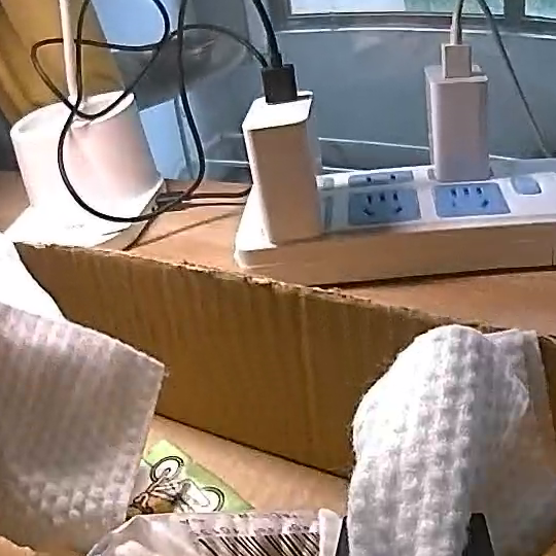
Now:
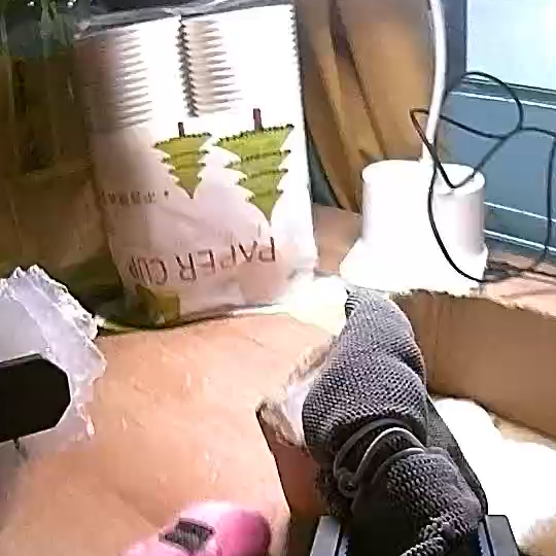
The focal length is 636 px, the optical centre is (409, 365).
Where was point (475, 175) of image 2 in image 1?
[124, 98]
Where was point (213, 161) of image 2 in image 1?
out of view
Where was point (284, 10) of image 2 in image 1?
out of view
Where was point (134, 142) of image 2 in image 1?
out of view
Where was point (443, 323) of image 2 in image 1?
hidden
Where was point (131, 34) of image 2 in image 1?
out of view
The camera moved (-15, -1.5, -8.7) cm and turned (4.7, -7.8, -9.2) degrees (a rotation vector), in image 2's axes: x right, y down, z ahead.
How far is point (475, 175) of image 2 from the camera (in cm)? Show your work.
Same point in image 1: (124, 98)
Lens distortion: too large to triangulate
Depth ~ 45.9 cm
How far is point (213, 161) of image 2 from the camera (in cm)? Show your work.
Same point in image 1: out of view, so can't triangulate
Depth ~ 36.7 cm
